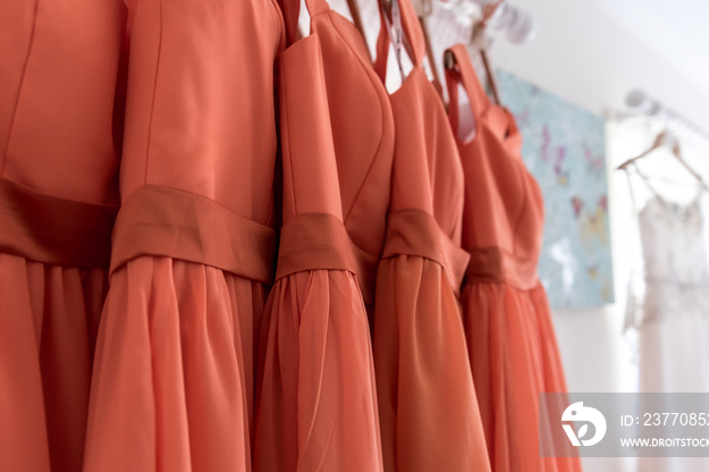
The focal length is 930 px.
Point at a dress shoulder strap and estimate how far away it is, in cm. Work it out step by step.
Pixel: (467, 83)
Edge pixels: (457, 44), (475, 123)
Size in the image = sqrt((475 - 457)^2 + (123 - 44)^2) = 81 px
Physical size: about 20.5 cm
Depth = focal length * physical size / size in the image = 930 * 20.5 / 81 = 235.4 cm
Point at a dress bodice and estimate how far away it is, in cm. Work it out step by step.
Pixel: (675, 260)
Edge pixels: (664, 199), (682, 312)
Size in the image = sqrt((682 - 664)^2 + (312 - 199)^2) = 114 px
Physical size: about 43.5 cm
Depth = focal length * physical size / size in the image = 930 * 43.5 / 114 = 354.9 cm
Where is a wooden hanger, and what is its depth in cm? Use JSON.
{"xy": [673, 149], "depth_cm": 359.4}
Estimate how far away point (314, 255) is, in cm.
179.4
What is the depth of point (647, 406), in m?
3.35
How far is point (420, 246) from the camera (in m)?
1.97
